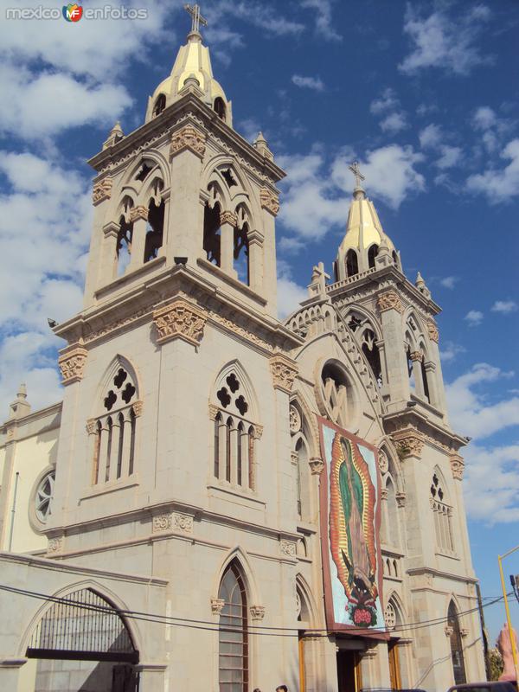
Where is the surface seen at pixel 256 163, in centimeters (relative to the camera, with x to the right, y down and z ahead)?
(-12, -745, 2947)

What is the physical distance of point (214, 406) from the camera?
22312 mm

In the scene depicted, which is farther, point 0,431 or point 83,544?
point 0,431

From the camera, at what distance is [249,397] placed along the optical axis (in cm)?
2428

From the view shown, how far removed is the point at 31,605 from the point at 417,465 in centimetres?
2263

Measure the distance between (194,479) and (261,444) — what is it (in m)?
4.05

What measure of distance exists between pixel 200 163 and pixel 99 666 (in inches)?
658

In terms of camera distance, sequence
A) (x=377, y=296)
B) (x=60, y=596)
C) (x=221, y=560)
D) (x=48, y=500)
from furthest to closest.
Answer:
(x=377, y=296) → (x=48, y=500) → (x=221, y=560) → (x=60, y=596)

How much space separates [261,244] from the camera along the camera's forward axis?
28.3m

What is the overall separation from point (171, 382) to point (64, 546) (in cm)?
618

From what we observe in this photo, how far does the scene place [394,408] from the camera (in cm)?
3603

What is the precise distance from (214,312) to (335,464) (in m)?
8.63

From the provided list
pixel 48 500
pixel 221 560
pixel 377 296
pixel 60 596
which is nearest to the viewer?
pixel 60 596

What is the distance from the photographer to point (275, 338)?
1030 inches

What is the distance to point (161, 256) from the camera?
2402cm

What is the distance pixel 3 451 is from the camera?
1278 inches

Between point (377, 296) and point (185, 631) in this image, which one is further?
point (377, 296)

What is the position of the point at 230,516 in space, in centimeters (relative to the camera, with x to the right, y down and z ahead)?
(-85, 502, 2117)

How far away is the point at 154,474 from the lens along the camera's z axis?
20406mm

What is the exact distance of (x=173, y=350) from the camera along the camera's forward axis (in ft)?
70.8

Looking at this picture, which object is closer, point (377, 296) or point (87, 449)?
point (87, 449)

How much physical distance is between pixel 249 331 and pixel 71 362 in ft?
20.6

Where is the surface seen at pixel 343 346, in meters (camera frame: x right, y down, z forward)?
(3.87, 0.02, 33.06)
